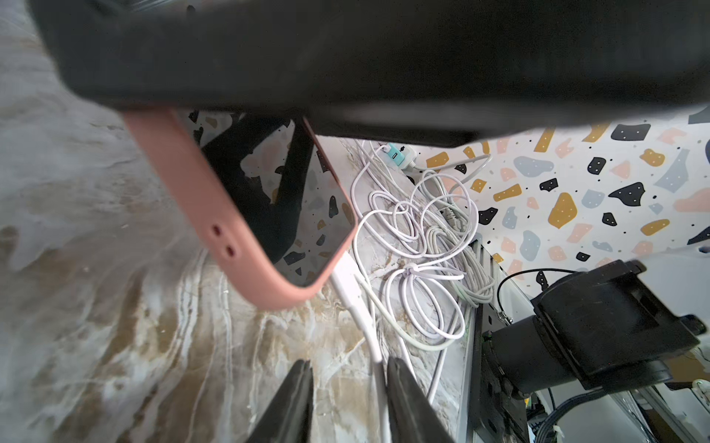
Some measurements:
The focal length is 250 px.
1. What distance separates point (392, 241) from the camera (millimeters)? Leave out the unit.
309
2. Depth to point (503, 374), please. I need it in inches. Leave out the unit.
10.3
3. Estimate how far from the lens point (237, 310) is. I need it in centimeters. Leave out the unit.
14.8
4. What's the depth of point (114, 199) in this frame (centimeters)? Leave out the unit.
14.0
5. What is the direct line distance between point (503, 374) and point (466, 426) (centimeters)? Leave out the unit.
8.4
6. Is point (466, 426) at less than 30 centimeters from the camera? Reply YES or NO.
YES
